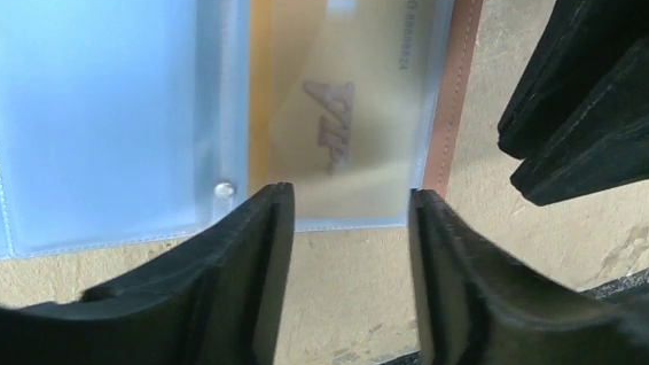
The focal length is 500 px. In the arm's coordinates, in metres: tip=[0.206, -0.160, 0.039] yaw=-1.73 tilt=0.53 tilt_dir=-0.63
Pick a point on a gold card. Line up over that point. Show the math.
Gold card: at (346, 39)
Going straight down, the gripper lands at: (332, 152)
Error right in the image ≈ 0.006 m
Error up in the image ≈ 0.040 m
Image right, in the arm's axes = (cos(yaw), sin(yaw)) = (cos(-1.73), sin(-1.73)) = (-0.159, -0.987)
Image up, in the arm's axes = (-sin(yaw), cos(yaw)) = (0.987, -0.159)
Move = error right × image right + error up × image up = 0.006 × (-0.159, -0.987) + 0.040 × (0.987, -0.159) = (0.039, -0.012) m
Goal = tip + move = (0.206, -0.160) + (0.039, -0.012) = (0.245, -0.172) m
Length of the move = √(0.039² + (-0.012)²) = 0.041 m
Lined up already (within 0.02 m)? 0.041 ≥ 0.02, so no
